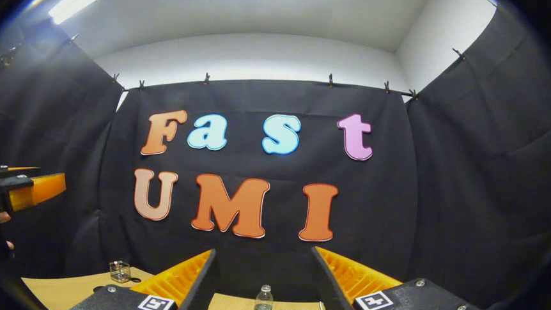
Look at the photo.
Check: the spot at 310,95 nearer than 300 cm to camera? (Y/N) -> Y.
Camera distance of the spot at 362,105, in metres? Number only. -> 1.111
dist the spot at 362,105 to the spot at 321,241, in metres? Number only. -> 0.848
